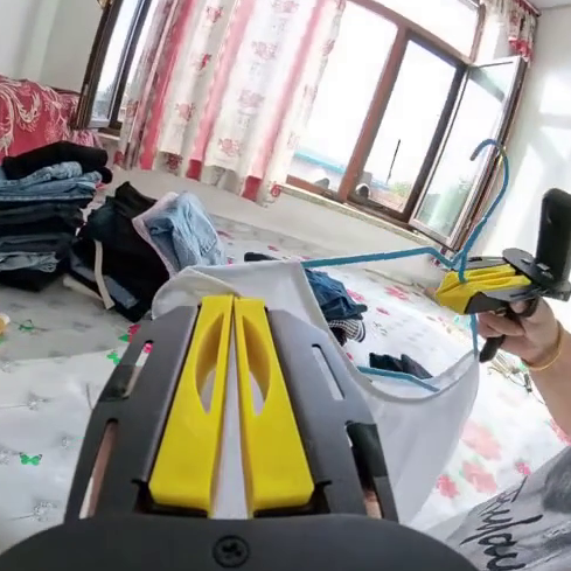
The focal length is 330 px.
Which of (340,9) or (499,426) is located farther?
(340,9)

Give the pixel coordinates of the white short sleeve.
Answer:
(423,417)

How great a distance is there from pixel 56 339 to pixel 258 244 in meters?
1.32

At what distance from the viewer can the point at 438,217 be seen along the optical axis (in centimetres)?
228.5

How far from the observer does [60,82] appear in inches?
58.64

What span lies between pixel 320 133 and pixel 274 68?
580 mm

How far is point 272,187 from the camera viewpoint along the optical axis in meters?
1.91

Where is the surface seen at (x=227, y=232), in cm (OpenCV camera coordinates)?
(-31.2, -28.7, 174.3)

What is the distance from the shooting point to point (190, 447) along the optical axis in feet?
0.22

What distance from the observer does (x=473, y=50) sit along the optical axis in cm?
204.5

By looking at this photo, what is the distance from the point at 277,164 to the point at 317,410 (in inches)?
76.55

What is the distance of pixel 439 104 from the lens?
7.260 ft

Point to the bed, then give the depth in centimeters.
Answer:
[23, 438], 36.0 centimeters

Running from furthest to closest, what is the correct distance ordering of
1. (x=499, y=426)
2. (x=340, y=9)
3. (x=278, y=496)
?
(x=340, y=9), (x=499, y=426), (x=278, y=496)

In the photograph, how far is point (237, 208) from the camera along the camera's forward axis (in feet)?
6.43

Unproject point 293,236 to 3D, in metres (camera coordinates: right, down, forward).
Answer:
(0.056, -0.316, 2.106)

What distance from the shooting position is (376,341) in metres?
1.23

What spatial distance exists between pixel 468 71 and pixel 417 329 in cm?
210.9

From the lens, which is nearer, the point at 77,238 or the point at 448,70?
the point at 77,238
